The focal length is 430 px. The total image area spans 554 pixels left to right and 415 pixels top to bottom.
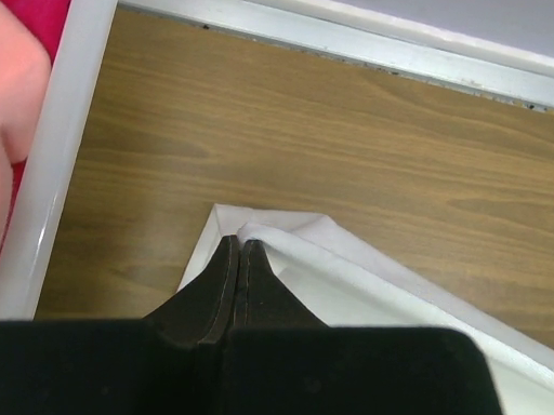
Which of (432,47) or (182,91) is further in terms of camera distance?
(432,47)

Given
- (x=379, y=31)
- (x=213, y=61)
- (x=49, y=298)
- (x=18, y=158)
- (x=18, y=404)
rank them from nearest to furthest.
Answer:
(x=18, y=404) → (x=18, y=158) → (x=49, y=298) → (x=213, y=61) → (x=379, y=31)

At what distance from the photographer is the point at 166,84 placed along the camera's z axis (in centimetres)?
23.4

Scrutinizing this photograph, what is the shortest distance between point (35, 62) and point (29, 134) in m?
0.03

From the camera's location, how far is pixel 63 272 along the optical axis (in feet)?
0.72

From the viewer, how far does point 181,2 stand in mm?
244

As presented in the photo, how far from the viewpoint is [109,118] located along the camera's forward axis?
0.23 metres

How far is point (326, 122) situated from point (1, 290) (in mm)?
185

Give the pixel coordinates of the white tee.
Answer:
[367,292]

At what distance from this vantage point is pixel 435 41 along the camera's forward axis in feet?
0.88

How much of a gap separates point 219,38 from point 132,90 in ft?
0.19

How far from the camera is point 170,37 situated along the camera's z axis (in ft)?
0.77

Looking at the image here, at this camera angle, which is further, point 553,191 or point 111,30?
point 553,191

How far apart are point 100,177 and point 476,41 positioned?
24.5cm

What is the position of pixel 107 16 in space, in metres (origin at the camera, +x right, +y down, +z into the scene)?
(-0.055, -0.062, 0.134)

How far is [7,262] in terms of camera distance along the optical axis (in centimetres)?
12.0

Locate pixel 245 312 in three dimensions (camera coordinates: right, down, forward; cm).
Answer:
(-0.6, 2.1, 8.3)

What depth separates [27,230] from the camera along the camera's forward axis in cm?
12.2
